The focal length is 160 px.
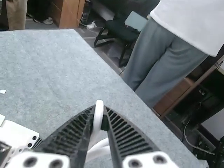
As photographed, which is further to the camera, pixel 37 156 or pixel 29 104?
pixel 29 104

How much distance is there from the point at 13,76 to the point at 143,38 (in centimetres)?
60.6

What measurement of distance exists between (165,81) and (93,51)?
40.9 cm

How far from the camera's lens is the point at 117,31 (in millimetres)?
1710

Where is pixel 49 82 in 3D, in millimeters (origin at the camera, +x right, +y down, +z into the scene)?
(-189, 0, 497)

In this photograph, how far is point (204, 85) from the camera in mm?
1371

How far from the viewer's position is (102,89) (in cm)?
56.0

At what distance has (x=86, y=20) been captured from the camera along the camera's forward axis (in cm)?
231.1

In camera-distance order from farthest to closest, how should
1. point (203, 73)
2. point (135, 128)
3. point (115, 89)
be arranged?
point (203, 73) → point (115, 89) → point (135, 128)

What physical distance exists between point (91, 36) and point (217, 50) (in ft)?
5.796

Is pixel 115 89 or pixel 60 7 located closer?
pixel 115 89

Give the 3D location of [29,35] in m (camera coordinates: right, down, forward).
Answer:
(-0.311, -0.182, 0.621)

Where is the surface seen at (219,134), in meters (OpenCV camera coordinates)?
(1.037, 0.496, 1.506)

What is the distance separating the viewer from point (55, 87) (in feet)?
1.615

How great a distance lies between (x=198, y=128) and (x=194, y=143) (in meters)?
0.172

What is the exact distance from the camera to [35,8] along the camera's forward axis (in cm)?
195.0

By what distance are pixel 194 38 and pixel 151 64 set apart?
261 millimetres

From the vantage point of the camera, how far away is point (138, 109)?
558 mm

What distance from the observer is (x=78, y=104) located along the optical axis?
0.482 meters

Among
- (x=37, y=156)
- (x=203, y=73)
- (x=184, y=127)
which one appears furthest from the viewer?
(x=184, y=127)

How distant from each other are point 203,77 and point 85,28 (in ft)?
5.596

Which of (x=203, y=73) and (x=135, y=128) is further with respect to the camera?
(x=203, y=73)

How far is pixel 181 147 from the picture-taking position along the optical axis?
0.508 m
